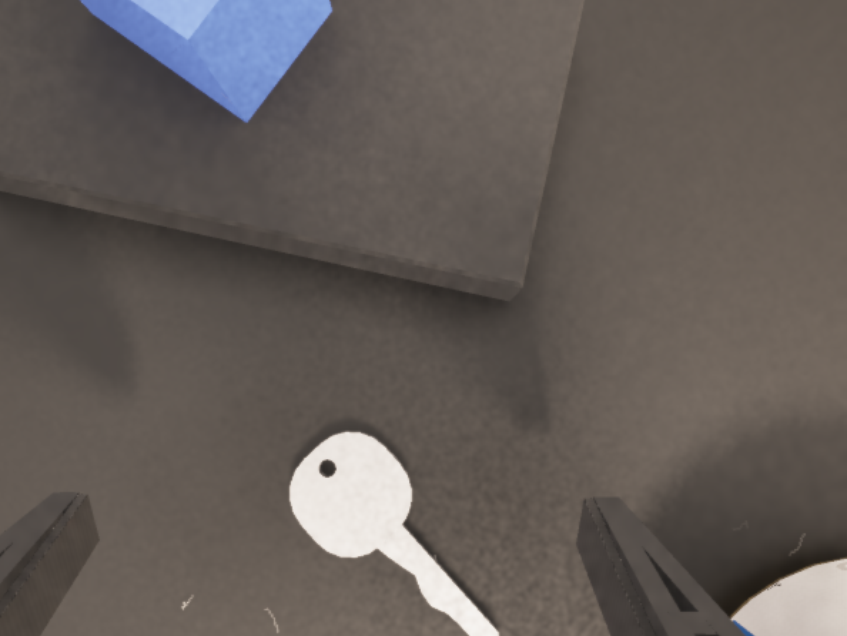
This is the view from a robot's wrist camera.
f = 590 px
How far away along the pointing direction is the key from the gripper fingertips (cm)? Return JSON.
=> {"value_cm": 1.7}
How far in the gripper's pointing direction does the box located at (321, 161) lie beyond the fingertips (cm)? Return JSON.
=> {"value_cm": 3.9}
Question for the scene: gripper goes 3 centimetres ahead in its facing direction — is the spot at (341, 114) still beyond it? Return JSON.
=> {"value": true}
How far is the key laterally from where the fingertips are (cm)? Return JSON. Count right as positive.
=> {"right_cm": 0.6}
